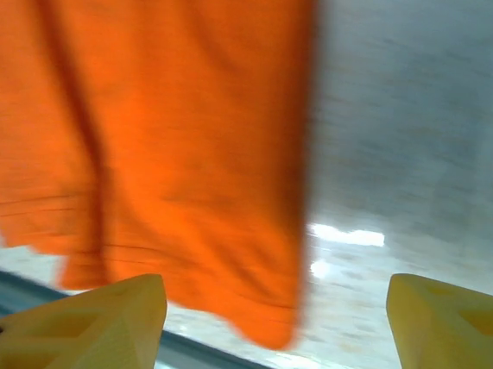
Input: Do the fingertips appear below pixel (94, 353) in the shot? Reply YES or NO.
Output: NO.
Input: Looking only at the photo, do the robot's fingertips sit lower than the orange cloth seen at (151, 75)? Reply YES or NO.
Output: YES.
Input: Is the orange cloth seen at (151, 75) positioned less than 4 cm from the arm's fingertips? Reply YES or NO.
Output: NO.
